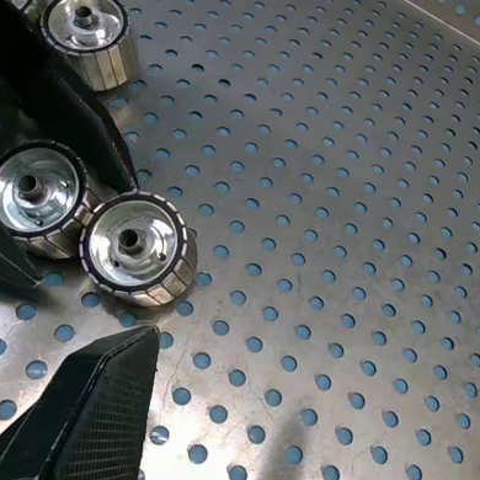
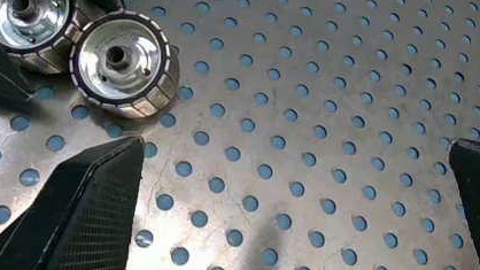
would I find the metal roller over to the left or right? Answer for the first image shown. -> left
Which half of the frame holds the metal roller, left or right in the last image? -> left
